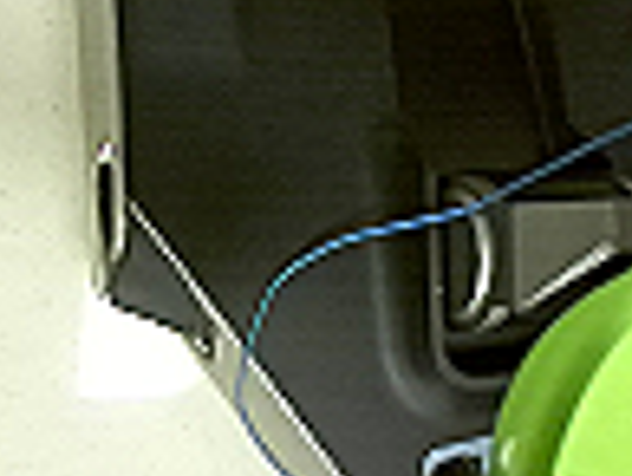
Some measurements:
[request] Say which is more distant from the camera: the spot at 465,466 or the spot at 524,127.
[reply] the spot at 524,127
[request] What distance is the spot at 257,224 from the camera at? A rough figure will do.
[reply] ~451 millimetres
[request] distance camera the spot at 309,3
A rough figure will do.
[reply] ~488 millimetres
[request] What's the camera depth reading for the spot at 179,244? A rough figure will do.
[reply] ~436 millimetres
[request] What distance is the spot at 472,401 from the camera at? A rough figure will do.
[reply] ~470 millimetres
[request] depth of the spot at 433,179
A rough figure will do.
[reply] ~450 millimetres
